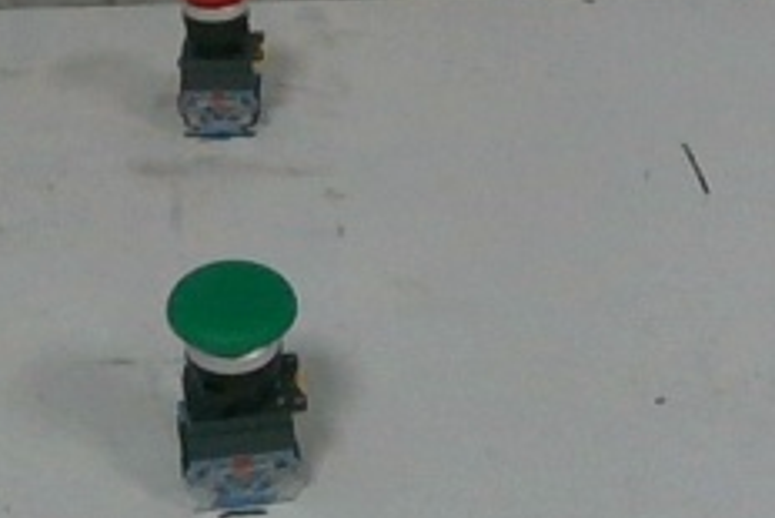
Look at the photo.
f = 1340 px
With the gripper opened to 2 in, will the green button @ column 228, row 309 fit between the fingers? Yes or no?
yes

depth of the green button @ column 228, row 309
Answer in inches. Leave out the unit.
15.5

